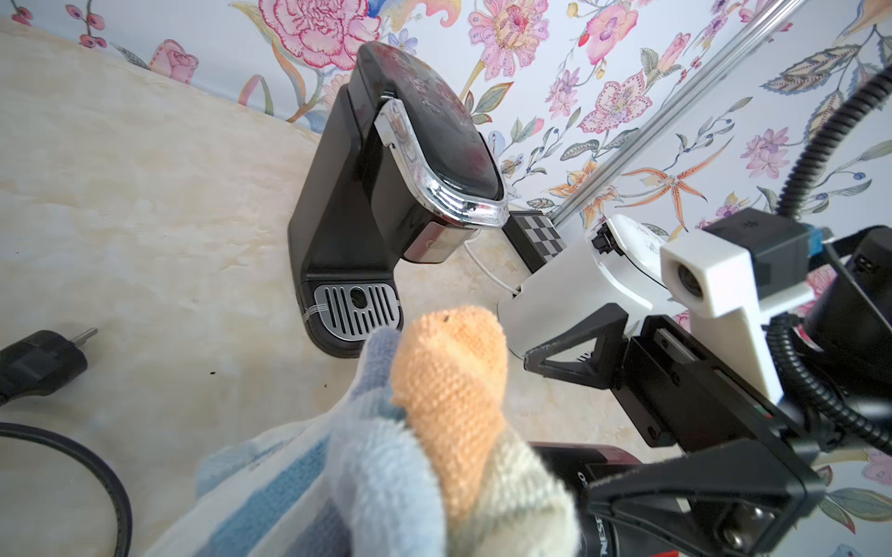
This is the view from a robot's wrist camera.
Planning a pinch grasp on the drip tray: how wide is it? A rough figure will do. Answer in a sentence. It measures about 66 millimetres.
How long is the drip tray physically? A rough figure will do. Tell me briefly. 108 millimetres.
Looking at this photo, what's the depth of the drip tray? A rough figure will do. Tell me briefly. Roughly 361 millimetres from the viewpoint.
